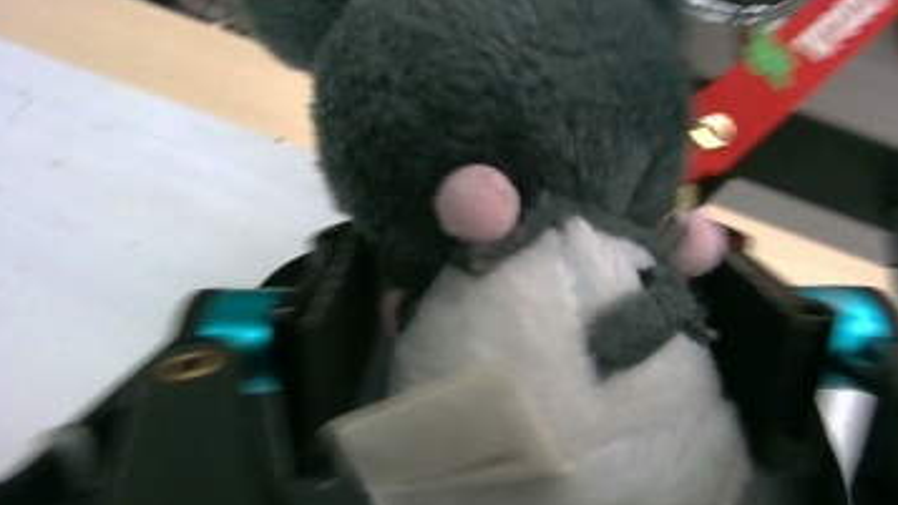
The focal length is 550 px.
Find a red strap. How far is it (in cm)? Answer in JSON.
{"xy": [796, 54], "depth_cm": 12.1}
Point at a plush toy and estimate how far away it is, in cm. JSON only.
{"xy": [489, 54], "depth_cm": 6.8}
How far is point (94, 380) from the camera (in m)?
0.25
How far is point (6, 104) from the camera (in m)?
0.31
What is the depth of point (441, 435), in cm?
6.8
